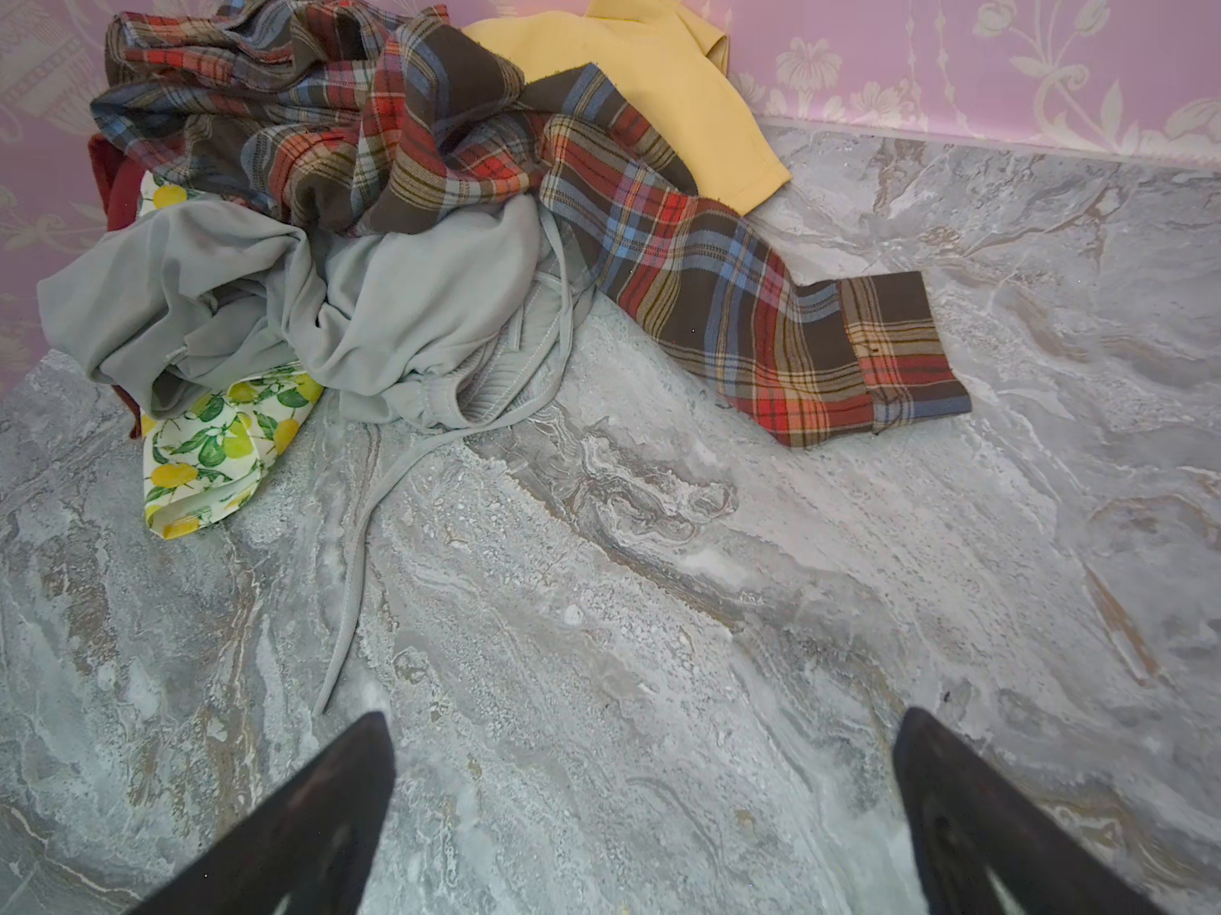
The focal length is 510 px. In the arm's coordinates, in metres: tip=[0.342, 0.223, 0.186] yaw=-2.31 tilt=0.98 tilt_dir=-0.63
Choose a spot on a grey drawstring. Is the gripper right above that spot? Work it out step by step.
Grey drawstring: at (359, 555)
Spot straight below the gripper: (693, 744)
Offset right in the picture: about -0.197 m
Offset up in the picture: about 0.096 m
Picture right, in the arm's axes = (cos(yaw), sin(yaw)) = (cos(-2.31), sin(-2.31)) = (-0.674, -0.739)
Picture up, in the arm's axes = (-sin(yaw), cos(yaw)) = (0.739, -0.674)
Move = offset right * picture right + offset up * picture up = -0.197 * (-0.674, -0.739) + 0.096 * (0.739, -0.674) = (0.204, 0.081) m
Goal = tip + move = (0.342, 0.223) + (0.204, 0.081) = (0.546, 0.304) m
Distance to move = sqrt(0.204^2 + 0.081^2) = 0.219 m
Lined up (within 0.02 m)? 0.219 >= 0.02, so no
